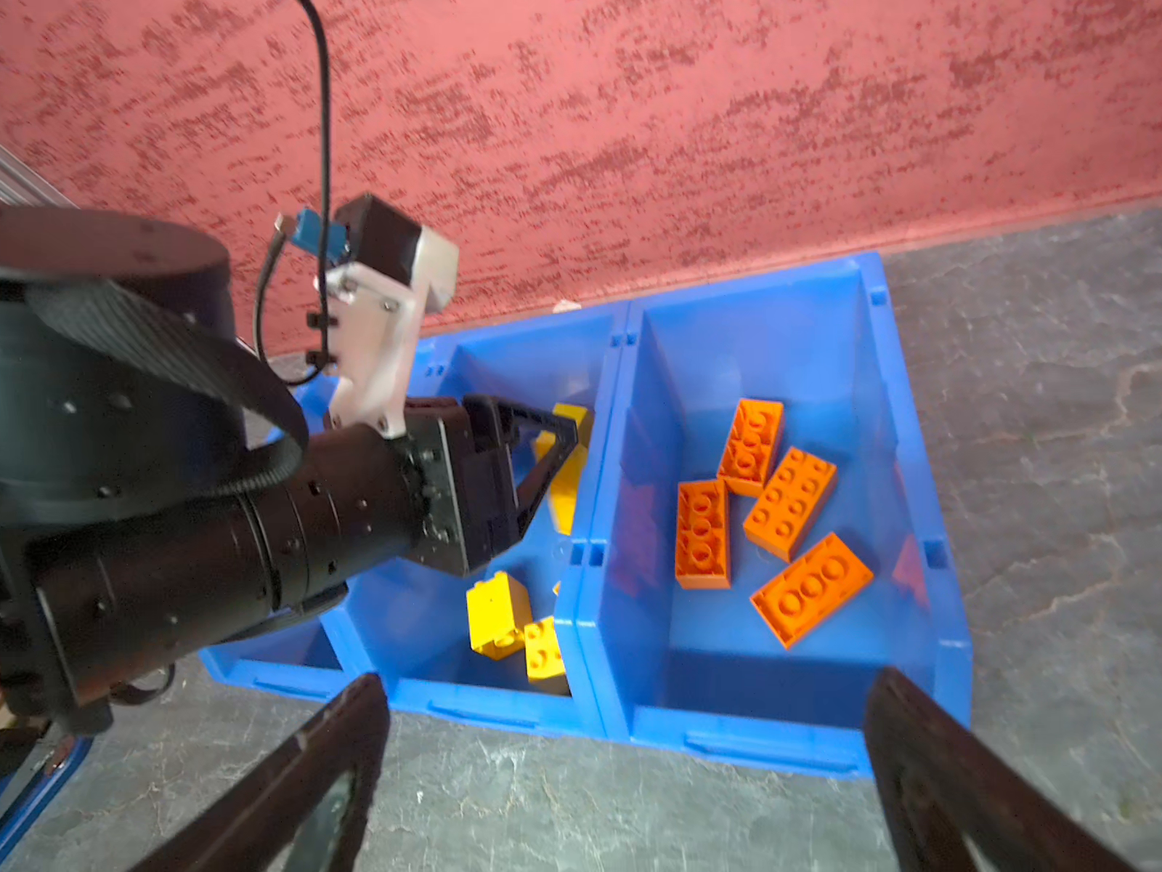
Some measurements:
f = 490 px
Imagine looking back at the camera from the far side of the scene. Would the orange brick at (829, 573) be on your right or left compared to the yellow lego at (500, 607)?
A: left B: right
A
Tap the oblong orange lego at (785, 513) on its side nearest the yellow lego at (500, 607). Does it scoot left or right as the camera sees it?
A: left B: right
B
Which side edge, right or left, would the oblong orange lego at (785, 513) leave the frame through if it took the shortest horizontal path out?
A: right B: left
A
